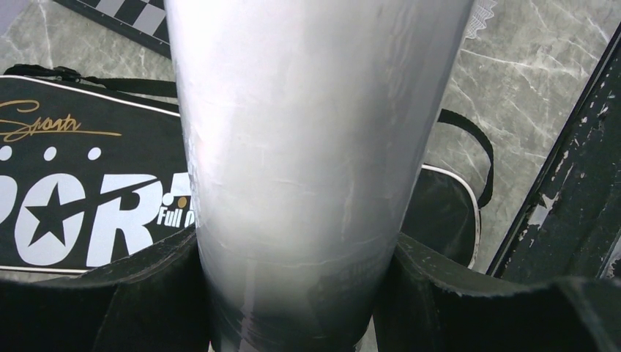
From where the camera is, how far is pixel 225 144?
61 mm

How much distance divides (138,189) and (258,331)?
31.1cm

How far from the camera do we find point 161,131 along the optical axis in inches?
14.08

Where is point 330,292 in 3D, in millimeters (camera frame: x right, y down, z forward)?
(5, 29, 79)

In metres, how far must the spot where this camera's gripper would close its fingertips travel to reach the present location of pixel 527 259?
0.233

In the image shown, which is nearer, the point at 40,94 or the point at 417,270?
the point at 417,270

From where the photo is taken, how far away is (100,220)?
0.344 m

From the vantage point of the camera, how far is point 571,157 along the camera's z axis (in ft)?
0.917

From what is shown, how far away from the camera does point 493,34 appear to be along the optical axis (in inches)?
12.61

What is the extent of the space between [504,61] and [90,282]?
1.217ft

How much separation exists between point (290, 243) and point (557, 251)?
0.294 m

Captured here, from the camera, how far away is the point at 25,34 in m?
0.454

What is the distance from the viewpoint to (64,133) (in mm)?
382

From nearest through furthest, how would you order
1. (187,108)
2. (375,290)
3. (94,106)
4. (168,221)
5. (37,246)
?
(187,108) < (375,290) < (168,221) < (37,246) < (94,106)

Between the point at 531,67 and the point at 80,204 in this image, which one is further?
the point at 80,204

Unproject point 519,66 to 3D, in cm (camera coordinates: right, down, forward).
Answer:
(20.7, -11.0, 30.8)

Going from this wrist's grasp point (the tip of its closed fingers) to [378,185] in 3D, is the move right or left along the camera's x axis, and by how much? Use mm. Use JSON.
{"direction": "right", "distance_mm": 21}

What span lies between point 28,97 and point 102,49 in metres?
0.109

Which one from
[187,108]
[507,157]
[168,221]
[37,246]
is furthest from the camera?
[37,246]

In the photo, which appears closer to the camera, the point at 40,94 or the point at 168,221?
the point at 168,221

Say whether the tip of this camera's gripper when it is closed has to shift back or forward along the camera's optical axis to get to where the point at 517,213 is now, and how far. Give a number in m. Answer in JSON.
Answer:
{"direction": "forward", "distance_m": 0.130}

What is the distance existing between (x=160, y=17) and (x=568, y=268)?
1.634ft

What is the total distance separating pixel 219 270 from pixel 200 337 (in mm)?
40

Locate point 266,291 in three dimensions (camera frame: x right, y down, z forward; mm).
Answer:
(-11, 28, 78)

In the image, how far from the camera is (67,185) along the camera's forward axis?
362mm

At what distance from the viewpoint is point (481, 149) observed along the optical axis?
0.297 m

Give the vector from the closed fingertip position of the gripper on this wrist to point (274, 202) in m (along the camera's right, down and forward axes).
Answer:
(-0.001, -0.012, -0.085)
